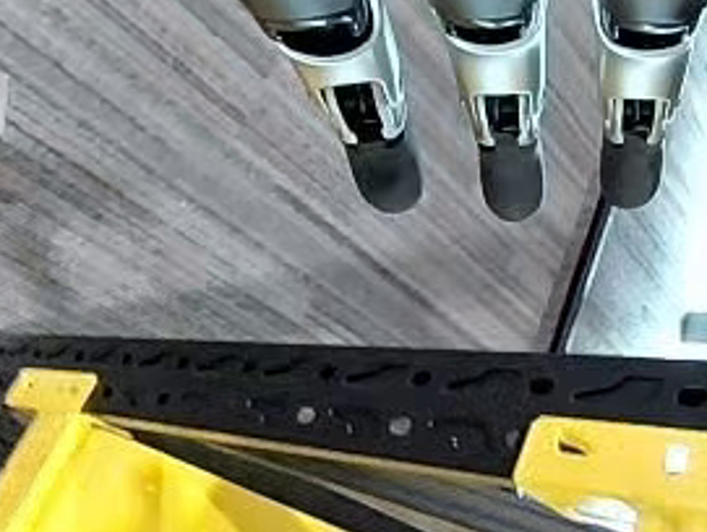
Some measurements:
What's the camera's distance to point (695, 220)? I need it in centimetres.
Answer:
~112.7 cm.
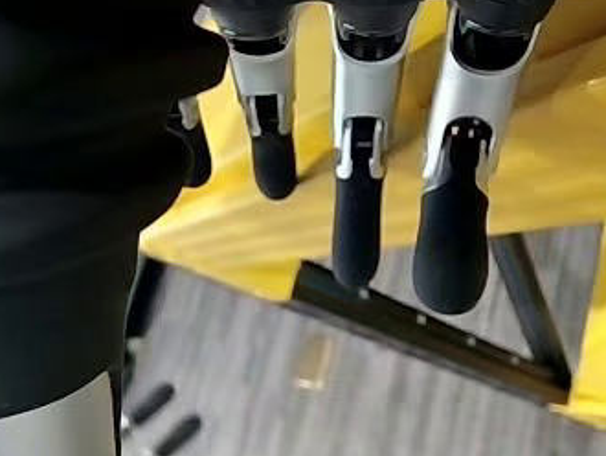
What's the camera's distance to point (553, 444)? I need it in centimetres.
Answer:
~63.8 cm.
